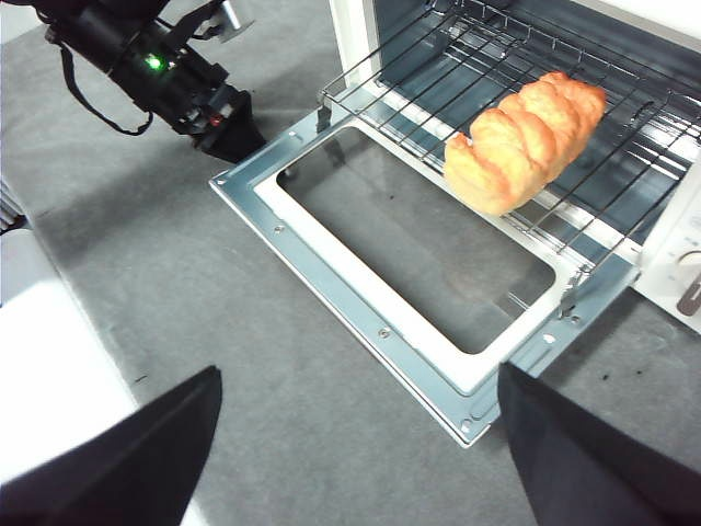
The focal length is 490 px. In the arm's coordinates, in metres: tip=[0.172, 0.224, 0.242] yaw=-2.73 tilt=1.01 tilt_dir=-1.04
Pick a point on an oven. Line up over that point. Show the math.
Oven: pixel (451, 290)
Going straight down, the gripper lands at: (423, 524)
Offset right in the picture ~ 0.033 m
Offset up in the picture ~ 0.159 m
Picture right, in the arm's axes = (cos(yaw), sin(yaw)) = (cos(-2.73), sin(-2.73)) = (-0.916, -0.400)
Picture up, in the arm's axes = (-sin(yaw), cos(yaw)) = (0.400, -0.916)
Move = offset right * picture right + offset up * picture up = 0.033 * (-0.916, -0.400) + 0.159 * (0.400, -0.916) = (0.033, -0.159) m
New position = tip + move = (0.172, 0.224) + (0.033, -0.159) = (0.205, 0.065) m
Length of the move = sqrt(0.033**2 + (-0.159)**2) = 0.162 m
Lined up to begin with (within 0.02 m)? 0.162 >= 0.02, so no
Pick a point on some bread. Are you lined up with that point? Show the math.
Bread: pixel (527, 137)
Going straight down, the gripper lands at: (423, 524)
Offset right in the picture ~ 0.082 m
Offset up in the picture ~ 0.180 m
Picture right, in the arm's axes = (cos(yaw), sin(yaw)) = (cos(-2.73), sin(-2.73)) = (-0.916, -0.400)
Picture up, in the arm's axes = (-sin(yaw), cos(yaw)) = (0.400, -0.916)
Move = offset right * picture right + offset up * picture up = 0.082 * (-0.916, -0.400) + 0.180 * (0.400, -0.916) = (-0.003, -0.198) m
New position = tip + move = (0.172, 0.224) + (-0.003, -0.198) = (0.169, 0.026) m
Length of the move = sqrt((-0.003)**2 + (-0.198)**2) = 0.198 m
Lined up (within 0.02 m)? 0.198 >= 0.02, so no
